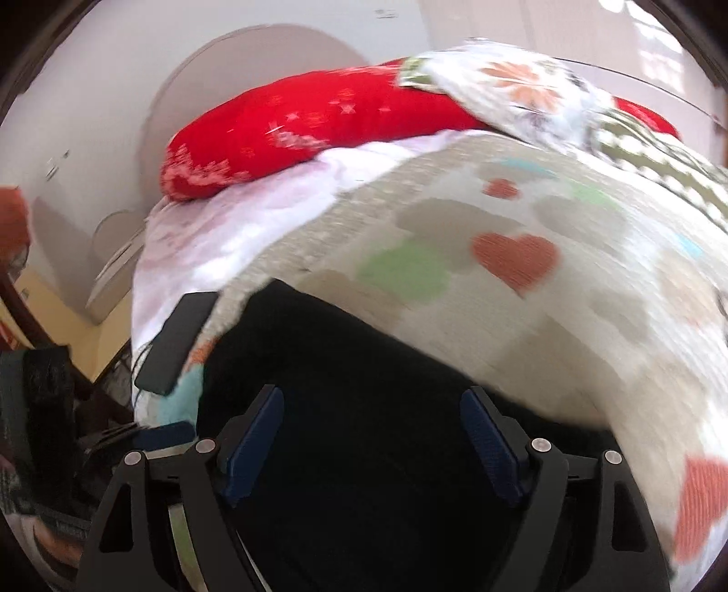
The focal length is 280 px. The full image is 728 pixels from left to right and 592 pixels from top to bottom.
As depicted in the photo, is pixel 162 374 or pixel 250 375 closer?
pixel 250 375

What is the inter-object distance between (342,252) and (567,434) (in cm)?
28.2

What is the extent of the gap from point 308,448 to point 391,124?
63.5 centimetres

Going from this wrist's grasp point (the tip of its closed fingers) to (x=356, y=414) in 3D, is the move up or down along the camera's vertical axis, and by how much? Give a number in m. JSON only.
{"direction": "down", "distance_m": 0.025}

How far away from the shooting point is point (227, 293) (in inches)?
13.22

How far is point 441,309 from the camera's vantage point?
0.752 ft

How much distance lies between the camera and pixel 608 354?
0.510 feet

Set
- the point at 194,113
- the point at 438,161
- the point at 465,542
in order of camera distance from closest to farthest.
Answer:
the point at 465,542, the point at 438,161, the point at 194,113

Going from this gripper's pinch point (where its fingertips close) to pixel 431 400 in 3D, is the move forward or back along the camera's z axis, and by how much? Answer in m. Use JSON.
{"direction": "forward", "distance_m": 0.033}

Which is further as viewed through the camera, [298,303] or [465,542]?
[298,303]

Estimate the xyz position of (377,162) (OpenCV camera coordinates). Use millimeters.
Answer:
(13, -283, 472)

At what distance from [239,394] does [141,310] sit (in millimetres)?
355

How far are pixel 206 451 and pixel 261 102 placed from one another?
0.748m

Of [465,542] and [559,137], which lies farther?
[559,137]

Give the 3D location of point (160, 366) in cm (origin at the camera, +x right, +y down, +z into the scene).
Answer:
(-25.4, 6.4, 26.6)

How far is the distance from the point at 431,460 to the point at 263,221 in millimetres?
459

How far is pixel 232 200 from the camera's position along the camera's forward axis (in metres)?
0.621

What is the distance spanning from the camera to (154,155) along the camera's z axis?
0.897 meters

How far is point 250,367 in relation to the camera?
0.196 metres

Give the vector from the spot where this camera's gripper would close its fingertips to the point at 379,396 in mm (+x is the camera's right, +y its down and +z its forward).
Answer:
(5, 14, 38)

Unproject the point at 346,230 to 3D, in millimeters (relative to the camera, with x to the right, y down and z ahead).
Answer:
(-31, -106, 346)

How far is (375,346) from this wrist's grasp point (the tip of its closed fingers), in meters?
0.058

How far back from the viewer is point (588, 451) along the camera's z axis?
0.352 feet

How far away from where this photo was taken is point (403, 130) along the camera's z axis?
53.9 centimetres

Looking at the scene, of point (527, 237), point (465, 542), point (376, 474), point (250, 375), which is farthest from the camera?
point (527, 237)

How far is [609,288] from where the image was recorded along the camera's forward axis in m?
0.189

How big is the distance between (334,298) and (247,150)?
1.849 feet
